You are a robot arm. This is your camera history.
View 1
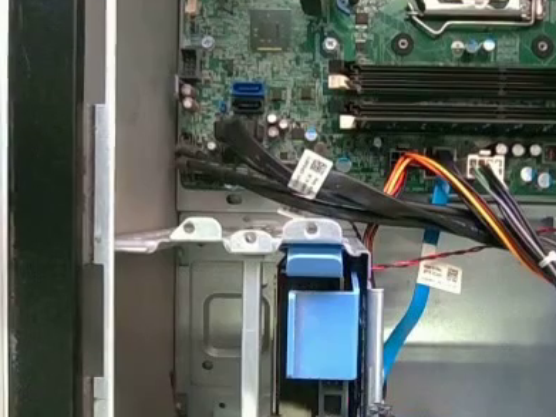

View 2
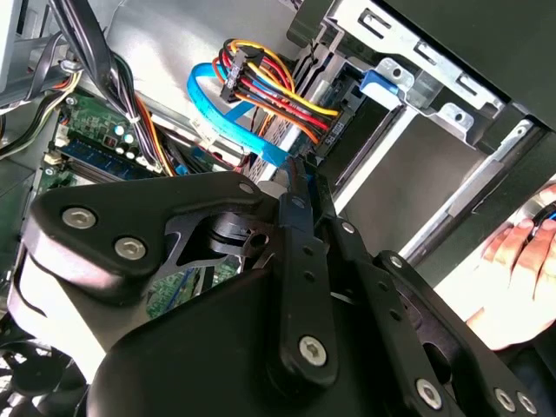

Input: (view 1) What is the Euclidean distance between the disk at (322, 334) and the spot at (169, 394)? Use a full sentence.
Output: The actual distance between the disk at (322, 334) and the spot at (169, 394) is close to 163 mm.
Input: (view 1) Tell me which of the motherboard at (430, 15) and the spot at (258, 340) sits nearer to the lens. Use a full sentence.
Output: The nearer to the camera, of the motherboard at (430, 15) and the spot at (258, 340), is the spot at (258, 340).
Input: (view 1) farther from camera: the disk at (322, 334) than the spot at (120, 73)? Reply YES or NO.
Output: NO
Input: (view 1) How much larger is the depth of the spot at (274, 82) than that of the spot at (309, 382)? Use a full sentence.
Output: Compared with the spot at (309, 382), the spot at (274, 82) is farther from the lens by 135 mm.
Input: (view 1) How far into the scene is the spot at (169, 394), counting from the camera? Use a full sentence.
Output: Seen from the camera, the spot at (169, 394) lies at a depth of 299 mm.
